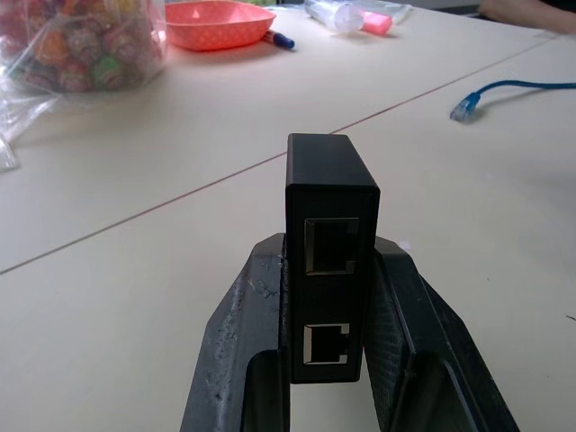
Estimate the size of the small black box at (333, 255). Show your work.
Actual span: about 6.5 cm
Endpoints: (333, 135), (333, 381)
Apparent span = 381 - 135 = 246 px
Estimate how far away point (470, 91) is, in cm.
31.5
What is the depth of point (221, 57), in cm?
39.4
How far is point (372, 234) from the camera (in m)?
0.076
